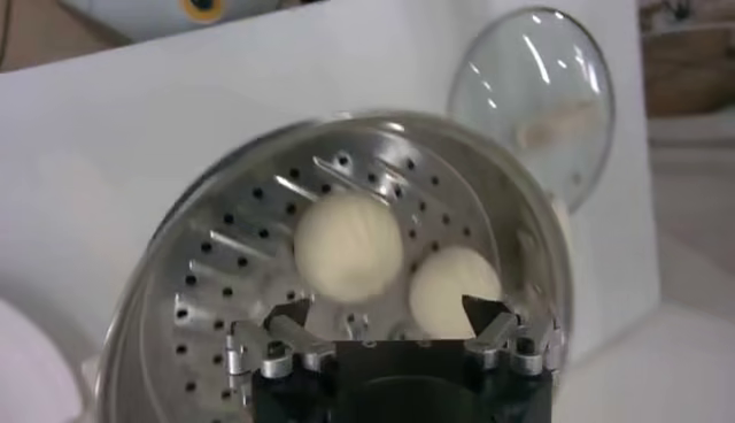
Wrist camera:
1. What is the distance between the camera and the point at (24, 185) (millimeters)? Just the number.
322
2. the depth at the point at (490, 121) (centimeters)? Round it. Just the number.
49
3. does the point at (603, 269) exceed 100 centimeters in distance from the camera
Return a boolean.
False
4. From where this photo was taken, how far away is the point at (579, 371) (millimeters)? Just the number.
611
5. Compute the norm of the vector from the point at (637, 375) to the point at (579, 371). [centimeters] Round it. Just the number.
8
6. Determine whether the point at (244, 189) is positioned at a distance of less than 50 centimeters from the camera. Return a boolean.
True
